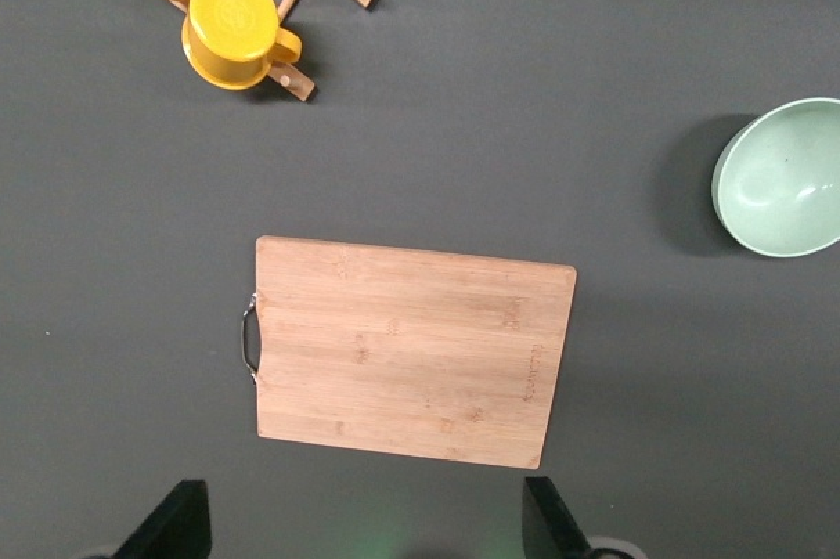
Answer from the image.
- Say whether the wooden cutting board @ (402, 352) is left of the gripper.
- no
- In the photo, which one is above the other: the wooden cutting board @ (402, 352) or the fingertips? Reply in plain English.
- The wooden cutting board @ (402, 352) appears above the fingertips in the photo.
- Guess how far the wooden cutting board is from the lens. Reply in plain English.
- I'd say 58.3 cm.
